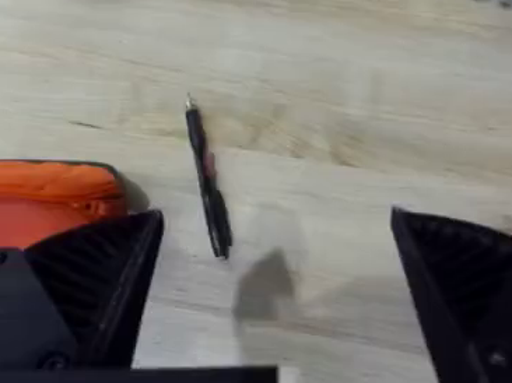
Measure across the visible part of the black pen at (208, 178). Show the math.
Physical size ~ 14.3 cm
Edges: (192, 97), (225, 258)
Size in the image = sqrt((225 - 192)**2 + (258 - 97)**2) = 164 px
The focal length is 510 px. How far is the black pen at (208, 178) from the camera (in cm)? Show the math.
Distance from the camera = focal length * physical size / size in the image = 510 * 14.3 / 164 = 44.5 cm
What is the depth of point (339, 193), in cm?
41.7
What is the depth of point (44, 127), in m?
0.45
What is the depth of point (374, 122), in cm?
43.0
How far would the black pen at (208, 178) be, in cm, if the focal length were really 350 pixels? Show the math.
Distance from the camera = focal length * physical size / size in the image = 350 * 14.3 / 164 = 30.5 cm
